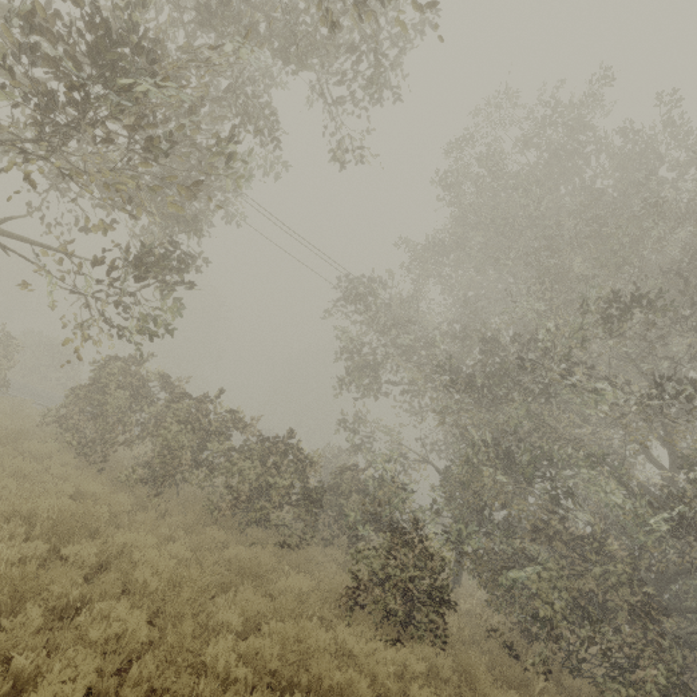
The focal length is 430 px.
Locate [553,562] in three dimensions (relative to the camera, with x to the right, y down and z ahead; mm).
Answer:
(4199, 4427, 9021)

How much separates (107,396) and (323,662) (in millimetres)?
9536

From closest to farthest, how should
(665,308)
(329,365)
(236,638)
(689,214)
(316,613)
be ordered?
(236,638) → (665,308) → (316,613) → (689,214) → (329,365)

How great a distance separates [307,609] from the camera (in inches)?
305

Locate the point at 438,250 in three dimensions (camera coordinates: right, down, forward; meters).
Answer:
(3.59, -3.95, 17.59)

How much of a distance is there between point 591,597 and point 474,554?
2.43 metres

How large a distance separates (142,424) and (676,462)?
14.1m

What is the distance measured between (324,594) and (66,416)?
9.77 metres

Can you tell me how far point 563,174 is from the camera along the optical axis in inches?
523

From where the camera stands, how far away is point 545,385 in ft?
31.9

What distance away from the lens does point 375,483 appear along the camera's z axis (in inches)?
498

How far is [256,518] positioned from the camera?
445 inches

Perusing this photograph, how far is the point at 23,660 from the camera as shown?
12.6 feet

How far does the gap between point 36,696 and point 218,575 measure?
14.9ft

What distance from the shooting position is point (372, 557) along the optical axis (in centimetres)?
859

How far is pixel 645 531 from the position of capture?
27.0 ft

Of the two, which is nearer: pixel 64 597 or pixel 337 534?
pixel 64 597

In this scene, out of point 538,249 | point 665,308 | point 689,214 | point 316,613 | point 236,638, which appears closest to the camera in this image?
point 236,638

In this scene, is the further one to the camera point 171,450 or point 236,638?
point 171,450

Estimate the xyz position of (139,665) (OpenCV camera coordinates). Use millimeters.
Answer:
(-2282, 3459, 4541)

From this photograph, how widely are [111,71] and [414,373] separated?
10.9 metres

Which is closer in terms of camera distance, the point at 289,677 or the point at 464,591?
the point at 289,677

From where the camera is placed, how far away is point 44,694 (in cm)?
329
